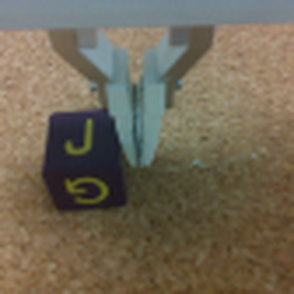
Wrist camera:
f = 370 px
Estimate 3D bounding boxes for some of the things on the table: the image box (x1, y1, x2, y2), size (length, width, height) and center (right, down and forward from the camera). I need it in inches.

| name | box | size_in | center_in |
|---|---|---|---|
| dark purple letter cube | [42, 108, 126, 210] | [1.4, 1.4, 1.4] | [-1.1, 0.3, 7.1] |

